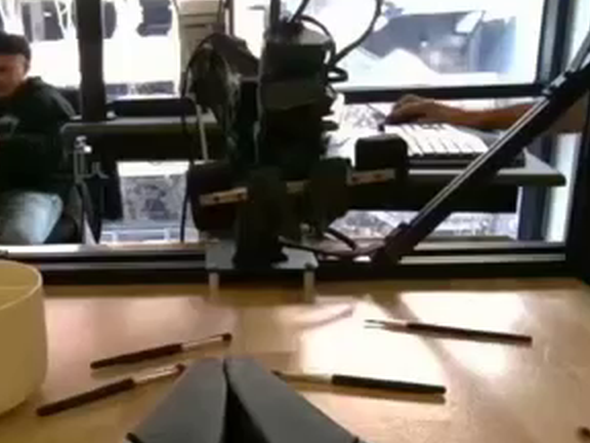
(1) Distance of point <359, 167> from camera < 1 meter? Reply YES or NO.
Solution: YES
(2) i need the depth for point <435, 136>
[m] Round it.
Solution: 1.27 meters
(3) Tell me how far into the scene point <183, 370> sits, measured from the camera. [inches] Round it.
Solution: 22 inches
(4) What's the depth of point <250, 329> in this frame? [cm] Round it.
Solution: 65 centimeters
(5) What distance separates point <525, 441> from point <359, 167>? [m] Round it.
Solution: 0.27 meters
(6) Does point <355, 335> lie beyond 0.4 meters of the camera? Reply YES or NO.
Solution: YES
